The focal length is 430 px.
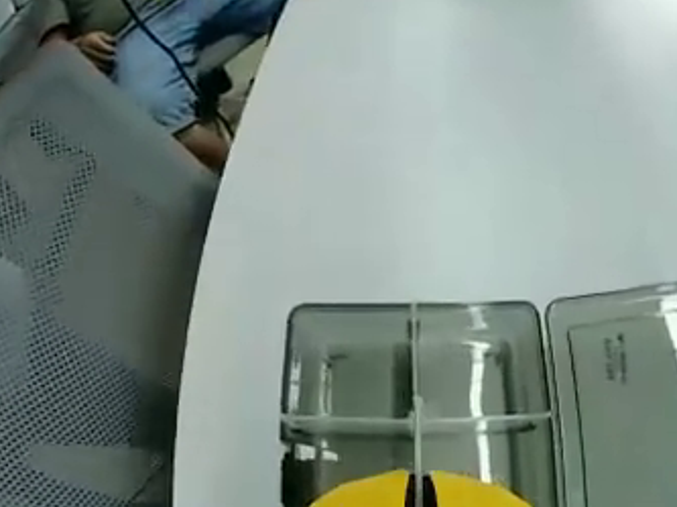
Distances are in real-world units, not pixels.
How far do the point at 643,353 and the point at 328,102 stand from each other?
0.29m

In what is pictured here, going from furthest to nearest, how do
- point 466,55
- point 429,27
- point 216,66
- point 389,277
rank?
1. point 216,66
2. point 429,27
3. point 466,55
4. point 389,277

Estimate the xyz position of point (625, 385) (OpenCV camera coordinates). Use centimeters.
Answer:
(12.8, 5.9, 15.5)

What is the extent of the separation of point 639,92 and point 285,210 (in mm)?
340

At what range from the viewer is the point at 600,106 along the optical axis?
30.5 cm

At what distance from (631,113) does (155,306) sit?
16.29 inches

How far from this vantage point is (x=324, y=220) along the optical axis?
278 mm

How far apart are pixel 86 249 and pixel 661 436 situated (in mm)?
332

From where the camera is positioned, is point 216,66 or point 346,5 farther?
point 216,66

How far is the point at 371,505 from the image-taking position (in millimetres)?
86

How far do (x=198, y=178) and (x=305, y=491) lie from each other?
24.0 centimetres

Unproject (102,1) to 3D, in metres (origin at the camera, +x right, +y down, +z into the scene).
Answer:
(-0.671, -0.685, 0.891)

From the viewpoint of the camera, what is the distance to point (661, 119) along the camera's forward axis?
0.959 feet

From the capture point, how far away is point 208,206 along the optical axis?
325 mm

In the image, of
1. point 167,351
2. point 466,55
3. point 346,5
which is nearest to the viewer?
point 167,351

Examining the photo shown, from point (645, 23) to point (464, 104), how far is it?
0.34 metres

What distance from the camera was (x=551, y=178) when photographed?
27.2 centimetres

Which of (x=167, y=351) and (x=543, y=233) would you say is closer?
(x=543, y=233)

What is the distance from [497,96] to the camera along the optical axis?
0.32 m

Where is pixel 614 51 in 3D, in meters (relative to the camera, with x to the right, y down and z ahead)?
(0.280, -0.222, 0.347)

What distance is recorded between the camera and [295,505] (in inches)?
6.51

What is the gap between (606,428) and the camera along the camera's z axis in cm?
14.9

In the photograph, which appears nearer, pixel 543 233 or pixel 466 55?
pixel 543 233
